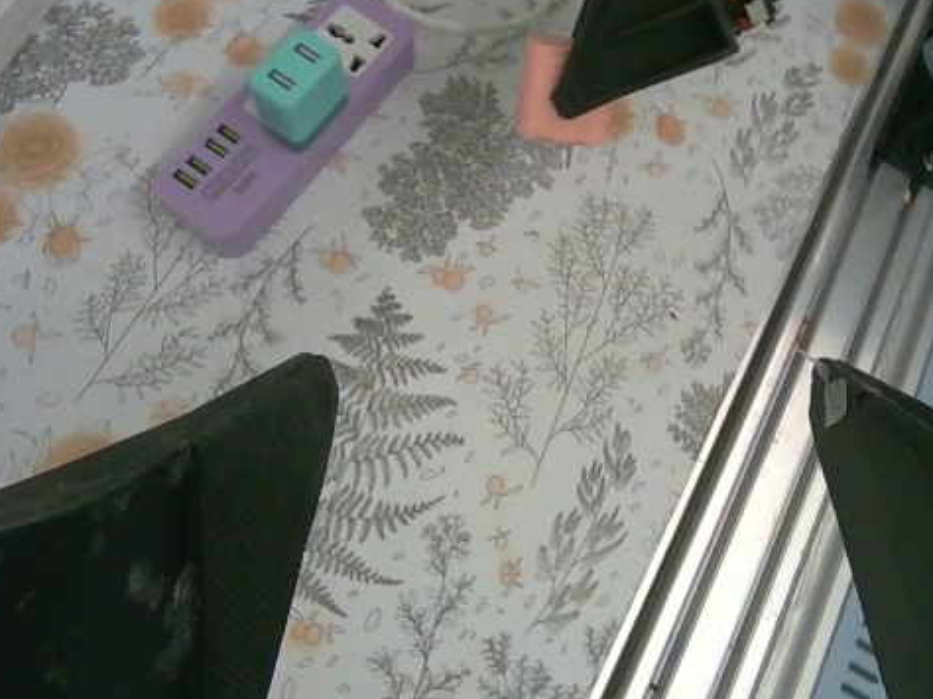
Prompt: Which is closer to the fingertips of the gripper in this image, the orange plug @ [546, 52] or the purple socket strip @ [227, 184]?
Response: The orange plug.

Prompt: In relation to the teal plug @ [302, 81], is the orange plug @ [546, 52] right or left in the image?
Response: Right.

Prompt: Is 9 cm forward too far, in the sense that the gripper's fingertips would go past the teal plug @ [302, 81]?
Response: No.

